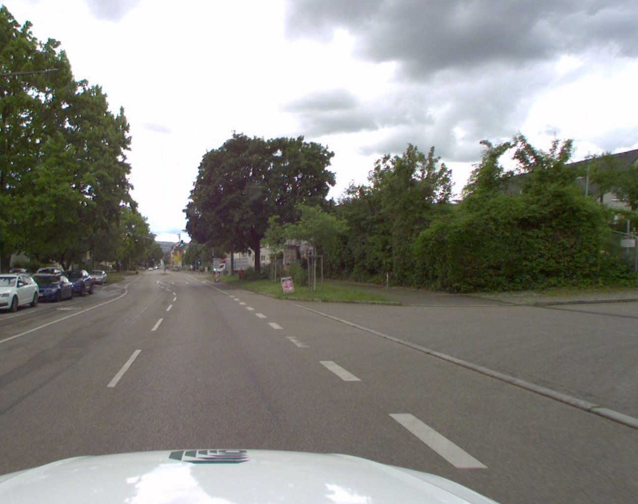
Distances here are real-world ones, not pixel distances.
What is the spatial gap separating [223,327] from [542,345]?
23.2 feet

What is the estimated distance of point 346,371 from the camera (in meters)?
7.32

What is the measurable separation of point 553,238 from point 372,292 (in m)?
7.40

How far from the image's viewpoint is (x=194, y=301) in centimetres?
2295

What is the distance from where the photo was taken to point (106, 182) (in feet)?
93.4

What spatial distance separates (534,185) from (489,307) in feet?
23.7

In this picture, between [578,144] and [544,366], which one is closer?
[544,366]

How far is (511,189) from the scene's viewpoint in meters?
23.1

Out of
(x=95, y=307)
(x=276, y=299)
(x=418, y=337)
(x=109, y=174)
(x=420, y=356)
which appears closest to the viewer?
(x=420, y=356)

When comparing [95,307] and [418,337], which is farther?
[95,307]

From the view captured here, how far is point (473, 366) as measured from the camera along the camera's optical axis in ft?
25.9

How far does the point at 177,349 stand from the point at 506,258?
16.3 meters

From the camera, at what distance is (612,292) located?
1975 centimetres

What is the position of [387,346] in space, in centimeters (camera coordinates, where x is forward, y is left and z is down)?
(990, -123, 183)

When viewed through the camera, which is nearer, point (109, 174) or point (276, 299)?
point (276, 299)

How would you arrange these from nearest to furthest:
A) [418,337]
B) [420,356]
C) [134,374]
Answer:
[134,374], [420,356], [418,337]

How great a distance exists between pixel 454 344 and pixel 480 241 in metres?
12.7

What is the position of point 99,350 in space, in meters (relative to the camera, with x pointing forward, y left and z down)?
(8.69, 4.34, 1.93)

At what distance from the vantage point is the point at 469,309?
17374mm

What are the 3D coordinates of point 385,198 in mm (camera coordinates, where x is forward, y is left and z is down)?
(25992, -3058, -2699)

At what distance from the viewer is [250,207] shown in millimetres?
42183

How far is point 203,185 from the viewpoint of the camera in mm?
43938

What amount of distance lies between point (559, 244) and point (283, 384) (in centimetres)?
1822
